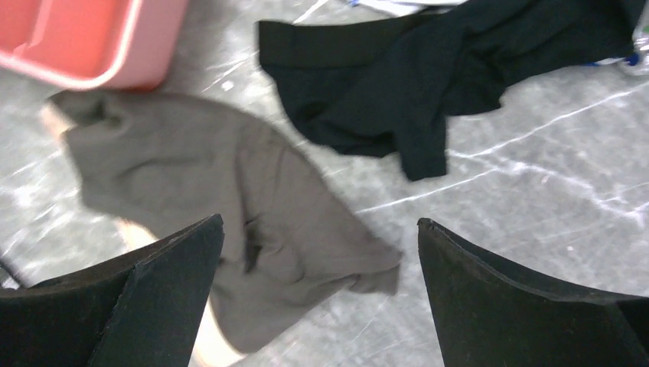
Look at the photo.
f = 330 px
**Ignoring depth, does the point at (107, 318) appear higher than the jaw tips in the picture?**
No.

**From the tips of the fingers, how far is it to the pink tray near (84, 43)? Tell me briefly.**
24.7 cm away.

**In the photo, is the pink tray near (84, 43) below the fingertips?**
No.

